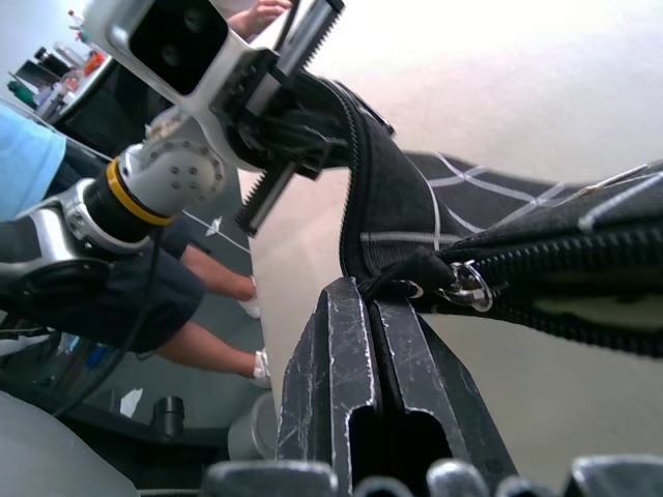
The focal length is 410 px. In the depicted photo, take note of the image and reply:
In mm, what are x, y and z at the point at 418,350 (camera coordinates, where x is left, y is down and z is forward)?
(-15, 16, 65)

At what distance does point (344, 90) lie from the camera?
0.132m

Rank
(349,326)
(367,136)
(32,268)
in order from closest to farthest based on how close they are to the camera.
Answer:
1. (349,326)
2. (367,136)
3. (32,268)

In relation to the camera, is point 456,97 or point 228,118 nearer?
point 228,118

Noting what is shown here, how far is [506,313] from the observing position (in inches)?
3.05

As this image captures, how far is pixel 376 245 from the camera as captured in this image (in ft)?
0.319

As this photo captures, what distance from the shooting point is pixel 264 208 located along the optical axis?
19.1 centimetres

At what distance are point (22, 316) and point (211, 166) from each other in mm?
175

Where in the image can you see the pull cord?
(405, 278)

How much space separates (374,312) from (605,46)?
22.5cm

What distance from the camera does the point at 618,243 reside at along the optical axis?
0.072 metres

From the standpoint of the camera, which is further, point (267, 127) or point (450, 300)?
point (267, 127)

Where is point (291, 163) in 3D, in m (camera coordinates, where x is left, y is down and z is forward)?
(0.016, -0.038, 0.182)

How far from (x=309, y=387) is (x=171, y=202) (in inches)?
9.41

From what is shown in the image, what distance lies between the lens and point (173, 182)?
0.261 m

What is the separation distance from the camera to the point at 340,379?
0.060 metres

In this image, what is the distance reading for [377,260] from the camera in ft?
0.311

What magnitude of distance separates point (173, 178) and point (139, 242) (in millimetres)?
67
